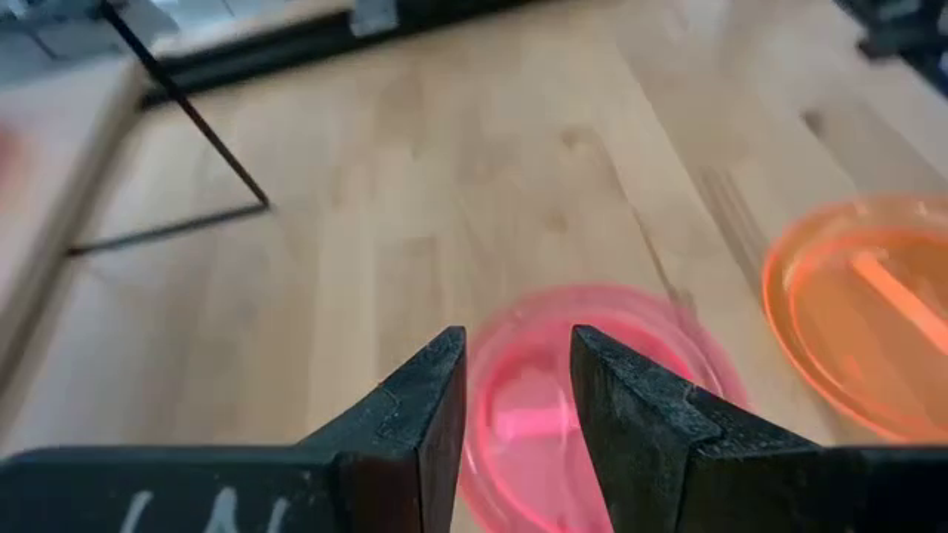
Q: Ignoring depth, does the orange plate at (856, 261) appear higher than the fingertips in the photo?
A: Yes.
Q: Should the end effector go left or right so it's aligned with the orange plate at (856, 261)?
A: It's right for the orange plate at (856, 261).
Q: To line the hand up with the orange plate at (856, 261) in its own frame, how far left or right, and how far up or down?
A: It's 0.21 meters to the right and 0.03 meters down.
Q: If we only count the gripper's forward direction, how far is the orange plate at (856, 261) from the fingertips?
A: Roughly 0.17 meters ahead of the tips.
